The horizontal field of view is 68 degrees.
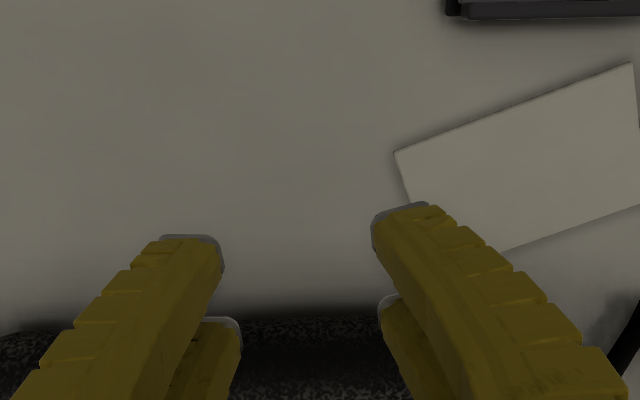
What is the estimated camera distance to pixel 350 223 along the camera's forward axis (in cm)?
23.1

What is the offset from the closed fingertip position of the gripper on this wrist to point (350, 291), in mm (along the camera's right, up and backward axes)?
(21, -20, -103)

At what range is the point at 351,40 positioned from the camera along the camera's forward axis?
197 millimetres

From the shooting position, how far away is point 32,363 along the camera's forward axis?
0.213m

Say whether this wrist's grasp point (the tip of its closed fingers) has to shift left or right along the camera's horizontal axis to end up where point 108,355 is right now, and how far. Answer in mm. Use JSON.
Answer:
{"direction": "left", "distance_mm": 37}

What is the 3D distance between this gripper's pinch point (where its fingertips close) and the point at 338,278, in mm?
101

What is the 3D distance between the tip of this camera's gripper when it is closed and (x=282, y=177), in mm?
86

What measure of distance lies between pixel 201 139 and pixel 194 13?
5.2 cm

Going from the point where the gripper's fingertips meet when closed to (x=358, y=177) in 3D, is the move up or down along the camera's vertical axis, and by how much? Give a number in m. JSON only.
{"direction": "up", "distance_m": 0.038}

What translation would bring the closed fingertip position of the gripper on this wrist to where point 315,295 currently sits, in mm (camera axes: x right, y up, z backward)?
(3, -22, -103)

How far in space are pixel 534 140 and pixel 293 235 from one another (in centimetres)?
12.1

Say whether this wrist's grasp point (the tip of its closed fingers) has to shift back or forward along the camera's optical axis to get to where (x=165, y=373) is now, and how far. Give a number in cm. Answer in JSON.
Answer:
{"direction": "back", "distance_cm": 4.4}

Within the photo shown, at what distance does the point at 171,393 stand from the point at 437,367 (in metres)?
0.069

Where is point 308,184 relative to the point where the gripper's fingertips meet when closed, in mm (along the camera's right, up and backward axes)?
(0, 35, -78)

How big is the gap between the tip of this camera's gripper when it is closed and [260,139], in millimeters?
90

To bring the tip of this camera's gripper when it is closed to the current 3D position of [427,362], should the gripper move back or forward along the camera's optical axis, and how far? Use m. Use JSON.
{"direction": "back", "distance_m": 0.021}

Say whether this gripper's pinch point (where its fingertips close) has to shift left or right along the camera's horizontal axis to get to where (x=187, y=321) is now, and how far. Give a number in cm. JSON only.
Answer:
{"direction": "left", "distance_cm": 2.7}

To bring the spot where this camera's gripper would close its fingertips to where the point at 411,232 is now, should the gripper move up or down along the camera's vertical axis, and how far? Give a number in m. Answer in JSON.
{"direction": "up", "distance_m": 0.019}

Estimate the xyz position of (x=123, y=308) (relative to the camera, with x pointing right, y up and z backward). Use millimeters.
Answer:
(-44, -24, -106)

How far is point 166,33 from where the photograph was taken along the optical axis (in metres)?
0.192
